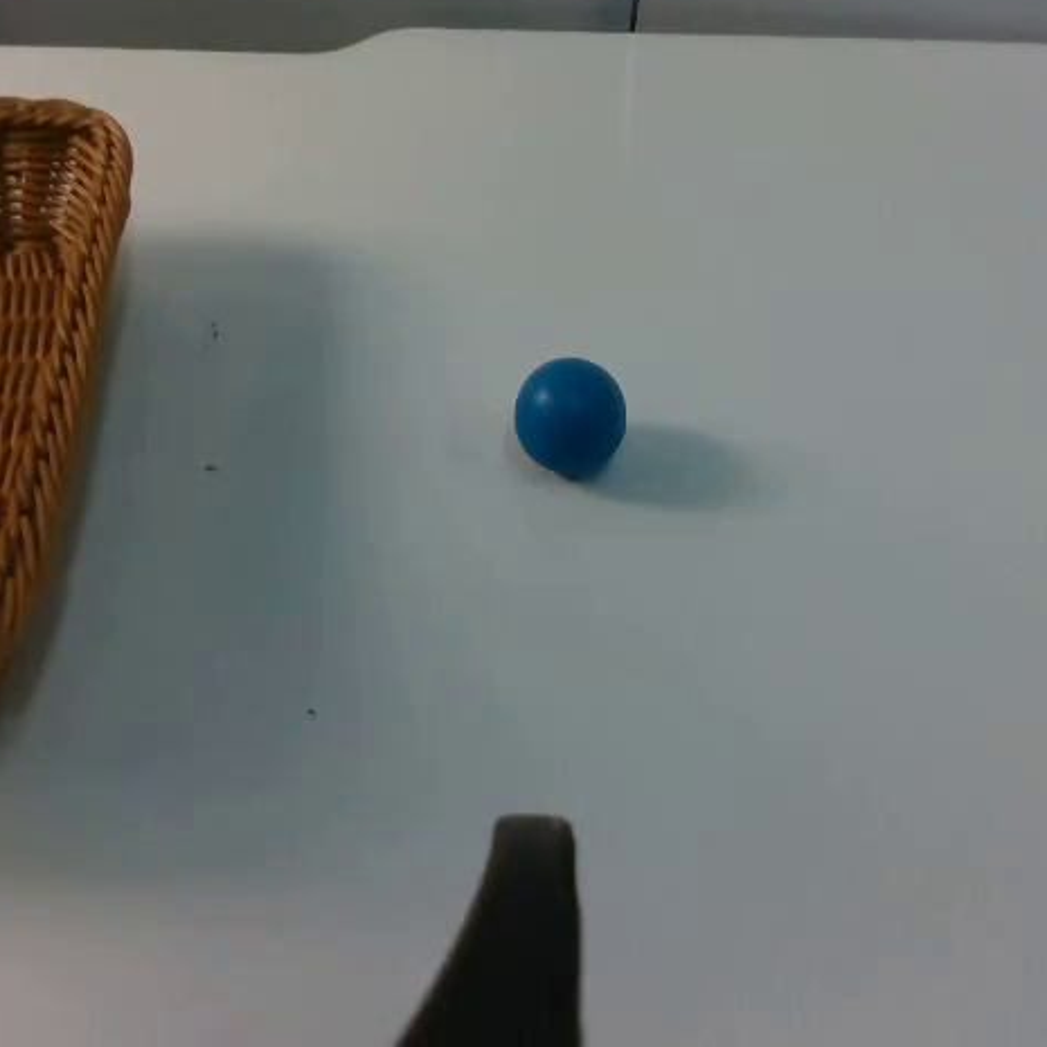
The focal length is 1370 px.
Operator: What distance is the ball from the camera at in inches?
Robot: 19.8
Operator: The ball width in inches?
Robot: 1.6
Operator: From the camera, how far is the basket in inches?
Robot: 20.7
